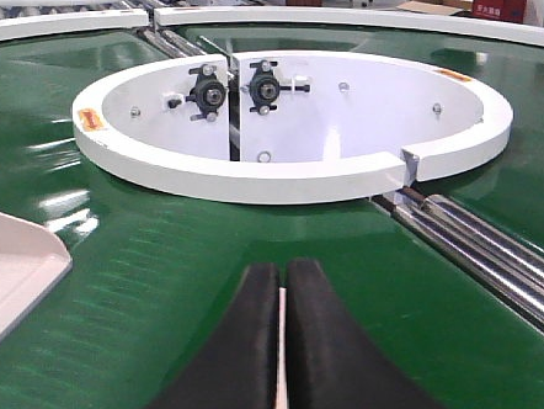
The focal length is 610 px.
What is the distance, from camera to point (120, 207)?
660mm

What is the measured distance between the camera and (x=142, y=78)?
1.00m

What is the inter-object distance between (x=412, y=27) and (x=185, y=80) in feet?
2.62

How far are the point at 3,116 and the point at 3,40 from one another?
0.53m

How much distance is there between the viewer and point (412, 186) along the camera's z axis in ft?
2.38

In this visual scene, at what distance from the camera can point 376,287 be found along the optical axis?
1.763 ft

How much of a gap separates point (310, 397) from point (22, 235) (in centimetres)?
53.2

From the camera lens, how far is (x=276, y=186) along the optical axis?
0.65 m

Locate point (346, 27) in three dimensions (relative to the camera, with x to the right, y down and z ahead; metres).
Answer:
(0.207, -0.489, 1.650)

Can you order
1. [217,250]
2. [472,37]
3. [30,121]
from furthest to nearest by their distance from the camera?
[472,37] → [30,121] → [217,250]

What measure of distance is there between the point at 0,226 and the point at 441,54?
1.08 meters

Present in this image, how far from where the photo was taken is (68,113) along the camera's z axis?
3.057 ft

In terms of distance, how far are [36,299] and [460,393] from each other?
33.7 cm

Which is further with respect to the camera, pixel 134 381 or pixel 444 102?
pixel 444 102

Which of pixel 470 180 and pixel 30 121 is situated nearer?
pixel 470 180

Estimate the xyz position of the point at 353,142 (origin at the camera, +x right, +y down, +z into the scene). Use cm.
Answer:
(16.0, -12.1, 117.4)

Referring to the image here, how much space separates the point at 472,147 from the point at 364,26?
100.7 cm

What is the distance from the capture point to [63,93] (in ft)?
3.37

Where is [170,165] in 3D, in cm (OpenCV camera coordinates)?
(-11.1, -4.3, 66.9)

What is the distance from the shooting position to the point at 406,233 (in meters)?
0.62

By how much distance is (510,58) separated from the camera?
132.8 cm

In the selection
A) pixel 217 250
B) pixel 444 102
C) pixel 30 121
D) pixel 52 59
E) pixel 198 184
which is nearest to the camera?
pixel 217 250
